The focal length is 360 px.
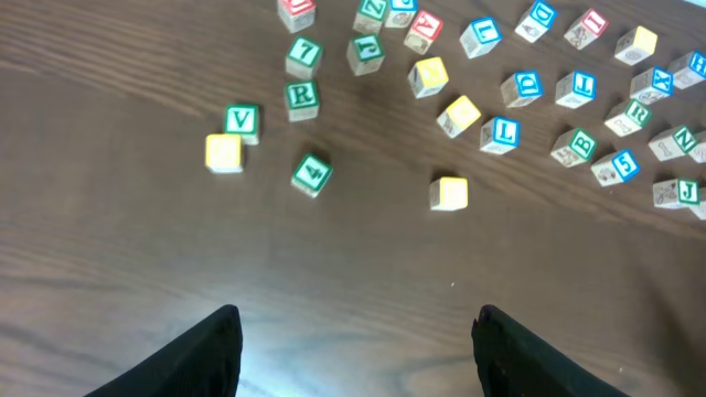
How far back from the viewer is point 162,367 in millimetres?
64

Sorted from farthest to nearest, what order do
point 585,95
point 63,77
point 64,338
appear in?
point 585,95 > point 63,77 > point 64,338

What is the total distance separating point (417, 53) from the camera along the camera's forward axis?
0.42 meters

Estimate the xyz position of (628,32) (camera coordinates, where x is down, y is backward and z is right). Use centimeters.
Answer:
(-22.6, -48.2, 37.0)

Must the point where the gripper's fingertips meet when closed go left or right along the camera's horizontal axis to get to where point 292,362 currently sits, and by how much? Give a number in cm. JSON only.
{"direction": "left", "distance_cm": 6.0}

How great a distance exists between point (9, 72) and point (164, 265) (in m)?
0.24

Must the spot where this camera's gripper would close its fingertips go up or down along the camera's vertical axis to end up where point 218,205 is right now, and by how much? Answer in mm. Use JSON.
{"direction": "up", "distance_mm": 27}

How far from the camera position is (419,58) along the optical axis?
42.1 cm

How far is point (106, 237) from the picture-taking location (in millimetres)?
335

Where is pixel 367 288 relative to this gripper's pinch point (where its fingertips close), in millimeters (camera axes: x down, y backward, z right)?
(59, -275, 13)

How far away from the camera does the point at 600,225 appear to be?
427 millimetres

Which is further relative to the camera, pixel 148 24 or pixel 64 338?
pixel 148 24

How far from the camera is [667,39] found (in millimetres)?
493

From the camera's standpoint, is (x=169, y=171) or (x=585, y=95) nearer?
(x=169, y=171)

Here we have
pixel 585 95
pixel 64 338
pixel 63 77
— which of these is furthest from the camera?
pixel 585 95

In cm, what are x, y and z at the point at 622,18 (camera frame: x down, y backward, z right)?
(-24.7, -48.5, 36.5)

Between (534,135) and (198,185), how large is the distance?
0.39 metres

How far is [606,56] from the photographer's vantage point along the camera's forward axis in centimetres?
46.9

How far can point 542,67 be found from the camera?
44.9 centimetres

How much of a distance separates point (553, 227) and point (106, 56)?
1.706 feet

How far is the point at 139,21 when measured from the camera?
37.3 cm

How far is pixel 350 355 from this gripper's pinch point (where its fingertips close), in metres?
0.29

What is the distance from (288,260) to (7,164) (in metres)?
0.28

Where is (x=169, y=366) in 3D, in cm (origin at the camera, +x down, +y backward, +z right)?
(3.1, -6.5, -3.4)

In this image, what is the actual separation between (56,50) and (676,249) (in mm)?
734

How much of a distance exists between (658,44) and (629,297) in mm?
348

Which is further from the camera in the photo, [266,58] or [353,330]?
[266,58]
